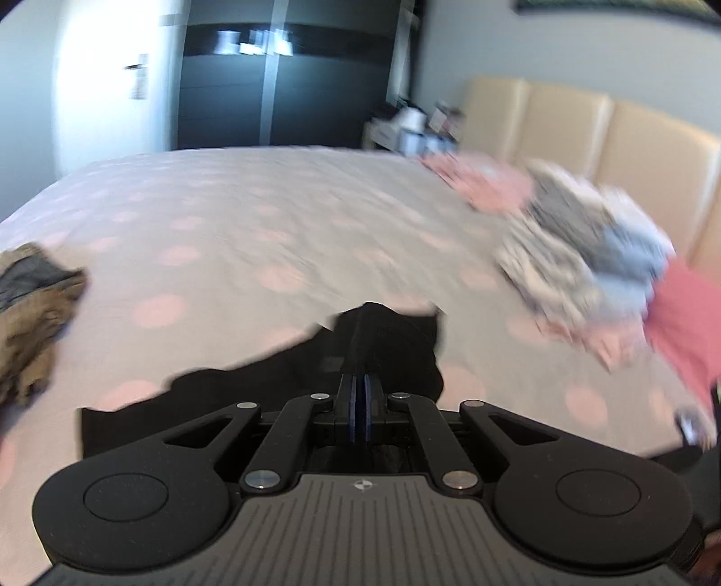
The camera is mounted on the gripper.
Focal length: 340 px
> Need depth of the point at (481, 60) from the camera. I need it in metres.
1.464m
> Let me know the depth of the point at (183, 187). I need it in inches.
30.3in
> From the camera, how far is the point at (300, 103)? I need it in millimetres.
2062mm
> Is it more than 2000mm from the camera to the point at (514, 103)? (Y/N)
N
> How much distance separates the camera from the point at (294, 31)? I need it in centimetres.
173.8cm
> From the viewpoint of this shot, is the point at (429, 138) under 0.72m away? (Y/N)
N
